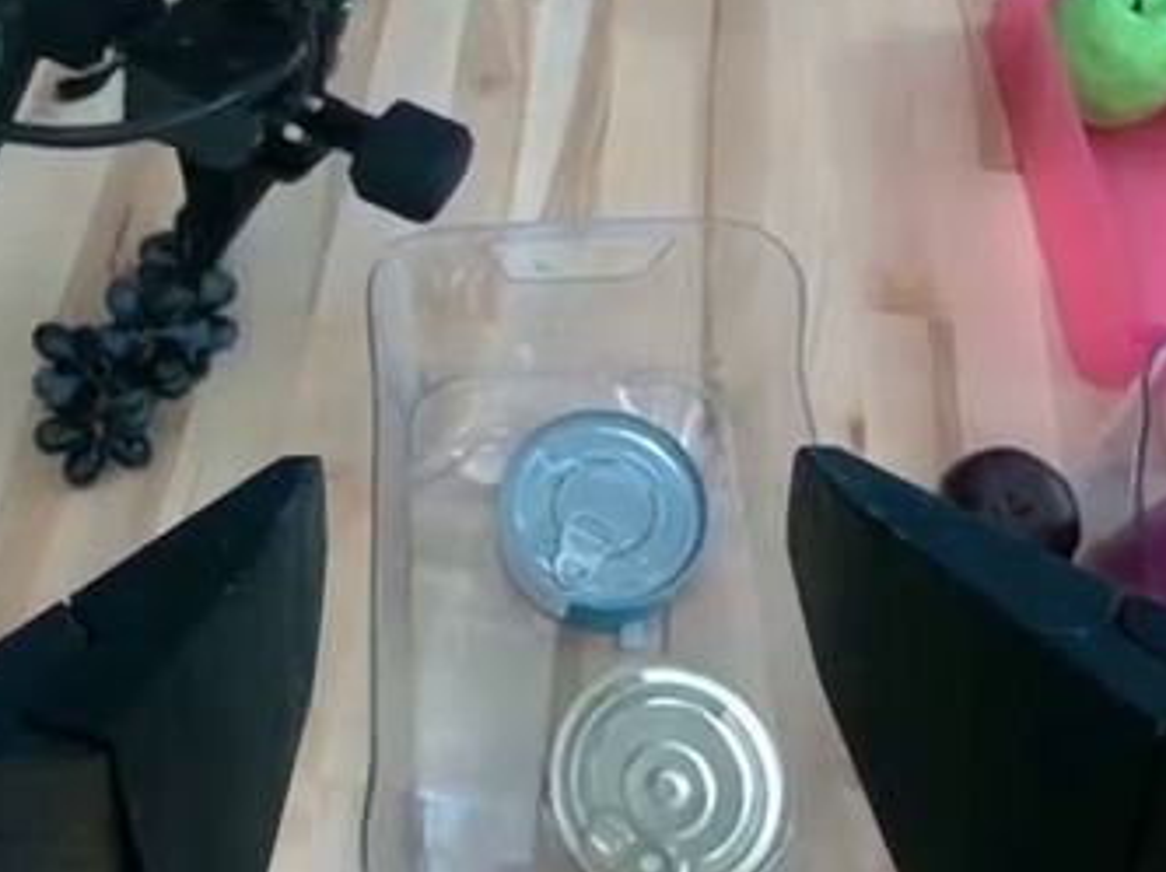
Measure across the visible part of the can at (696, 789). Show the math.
True size ≈ 8.1 cm
Endpoints: (551, 789), (782, 789)
Size in pixels = 782 - 551 = 231 px
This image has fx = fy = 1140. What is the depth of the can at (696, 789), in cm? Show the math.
Distance = focal length × true size / size in pixels = 1140 × 8.1 / 231 = 40.0 cm
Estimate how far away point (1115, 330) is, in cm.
50.5
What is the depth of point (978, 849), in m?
0.08
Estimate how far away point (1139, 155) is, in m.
0.60
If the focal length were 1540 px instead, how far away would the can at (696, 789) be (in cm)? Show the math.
Distance = focal length × true size / size in pixels = 1540 × 8.1 / 231 = 54.0 cm
